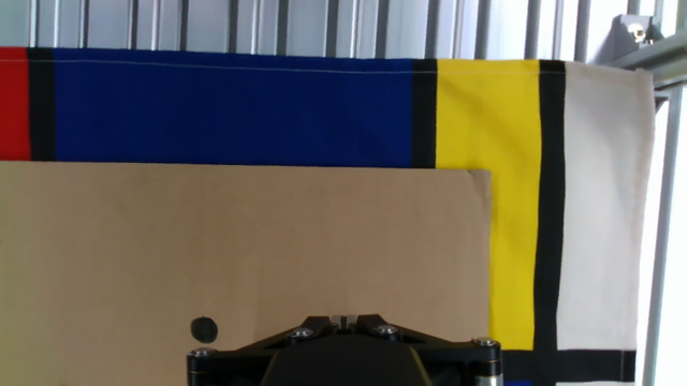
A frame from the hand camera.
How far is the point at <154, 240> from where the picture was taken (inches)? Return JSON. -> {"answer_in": 15.4}
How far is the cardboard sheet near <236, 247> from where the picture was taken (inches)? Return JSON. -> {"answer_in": 15.4}
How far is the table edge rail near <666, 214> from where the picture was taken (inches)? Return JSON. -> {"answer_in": 15.6}
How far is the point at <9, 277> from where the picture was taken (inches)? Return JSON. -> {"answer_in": 15.4}
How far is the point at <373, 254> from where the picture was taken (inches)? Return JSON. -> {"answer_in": 15.5}
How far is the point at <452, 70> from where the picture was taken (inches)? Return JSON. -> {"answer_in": 15.3}
